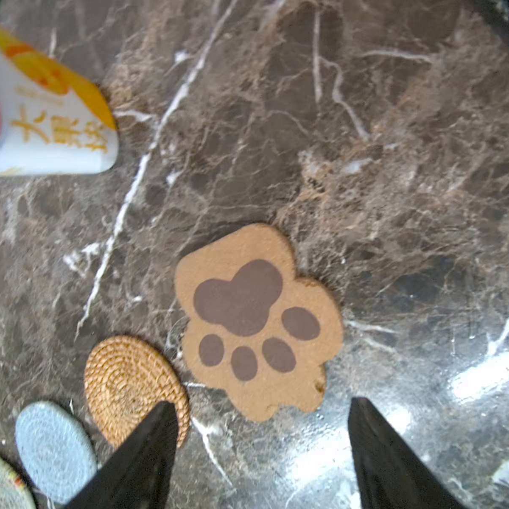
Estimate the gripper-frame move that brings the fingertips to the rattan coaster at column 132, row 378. 109 millimetres to the left, 105 millimetres down and 105 millimetres forward
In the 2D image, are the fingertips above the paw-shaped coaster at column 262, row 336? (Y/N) N
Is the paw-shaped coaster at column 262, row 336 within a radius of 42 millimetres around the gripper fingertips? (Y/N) N
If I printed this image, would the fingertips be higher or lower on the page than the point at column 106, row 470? higher
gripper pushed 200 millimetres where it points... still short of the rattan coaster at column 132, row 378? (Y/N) N
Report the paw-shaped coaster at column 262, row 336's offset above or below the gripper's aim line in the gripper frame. 44 millimetres down
